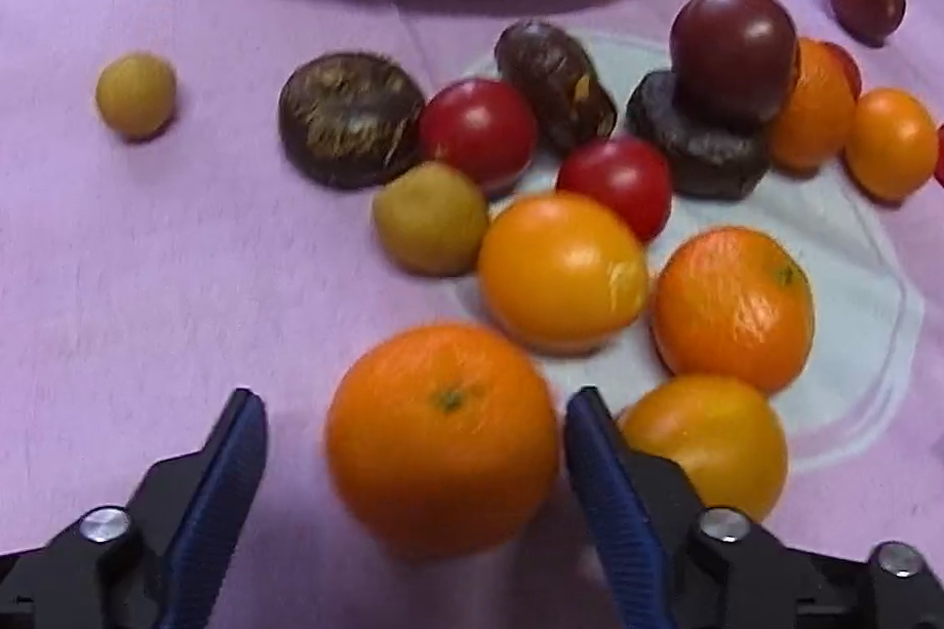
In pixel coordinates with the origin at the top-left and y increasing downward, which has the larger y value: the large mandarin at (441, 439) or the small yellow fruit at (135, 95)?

the large mandarin

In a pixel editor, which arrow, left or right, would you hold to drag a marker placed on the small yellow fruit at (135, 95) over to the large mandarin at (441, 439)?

right

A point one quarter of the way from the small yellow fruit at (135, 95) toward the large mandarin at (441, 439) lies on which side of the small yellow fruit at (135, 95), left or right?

right

